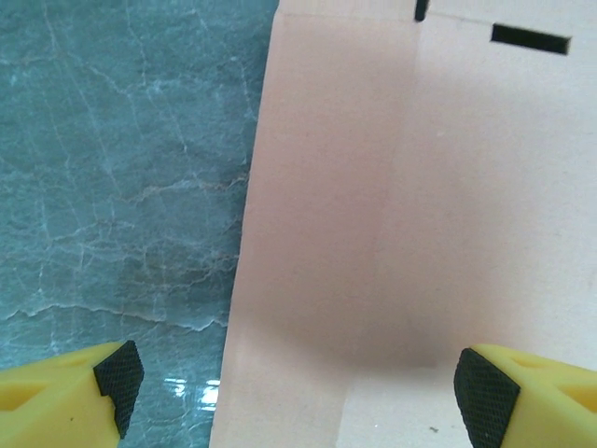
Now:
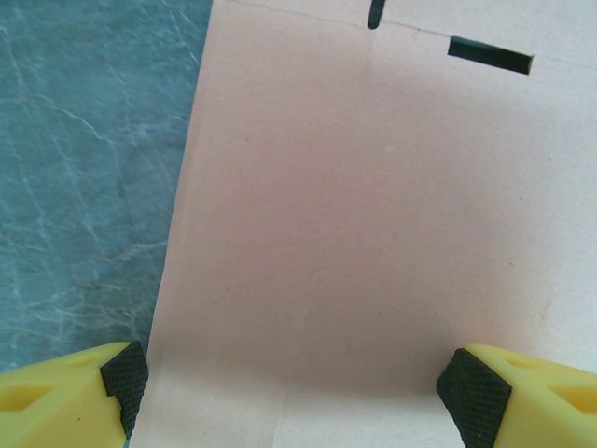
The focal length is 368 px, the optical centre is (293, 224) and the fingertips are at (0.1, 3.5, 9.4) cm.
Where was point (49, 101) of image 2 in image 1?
[78, 58]
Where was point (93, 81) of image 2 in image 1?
[116, 42]
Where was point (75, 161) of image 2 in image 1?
[98, 112]
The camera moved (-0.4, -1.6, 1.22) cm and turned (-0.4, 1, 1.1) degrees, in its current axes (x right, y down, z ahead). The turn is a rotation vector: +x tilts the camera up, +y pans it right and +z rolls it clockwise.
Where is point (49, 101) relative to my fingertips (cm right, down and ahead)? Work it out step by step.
Same point in image 1: (78, 58)
Lens distortion: small
Corrected for the turn = (78, 58) rotated by (0.4, -1, -1.1) degrees = (65, 57)
Shift in y = 57 − 101 = -44 px
Pixels from centre = 57 − 224 = -167 px
Depth = (focal length × move down − pixels from centre × move ahead) / shift = (368 × (-1.6) − (-167) × 1.22) / (-44) = (-588.8 − (-203.74)) / (-44) = -385.06 / (-44) = 8.8 cm
Right of the camera = (x − centre x) × depth / focal length = (49 − 293) × 8.8 / 368 = -5.8 cm
Down from the camera = (y − centre y) × depth / focal length = (101 − 224) × 8.8 / 368 = -2.9 cm
Offset = (right, down, depth) − fingertips = (-5.8, -2.9, 8.8) − (0.1, 3.5, 9.4) = (-5.9, -6.4, -0.6) cm
Between the fingers? no
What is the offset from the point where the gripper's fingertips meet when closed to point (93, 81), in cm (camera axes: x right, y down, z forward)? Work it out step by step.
Same point in image 1: (116, 42)
Lens distortion: small
Corrected for the turn = (116, 42) rotated by (0.4, -1, -1.1) degrees = (104, 41)
Shift in y = 41 − 81 = -40 px
Pixels from centre = 41 − 224 = -183 px
Depth = (focal length × move down − pixels from centre × move ahead) / shift = (368 × (-1.6) − (-183) × 1.22) / (-40) = (-588.8 − (-223.26)) / (-40) = -365.54 / (-40) = 9.1 cm
Right of the camera = (x − centre x) × depth / focal length = (93 − 293) × 9.1 / 368 = -4.9 cm
Down from the camera = (y − centre y) × depth / focal length = (81 − 224) × 9.1 / 368 = -3.5 cm
Offset = (right, down, depth) − fingertips = (-4.9, -3.5, 9.1) − (0.1, 3.5, 9.4) = (-5.0, -7.0, -0.3) cm
Between the fingers? no
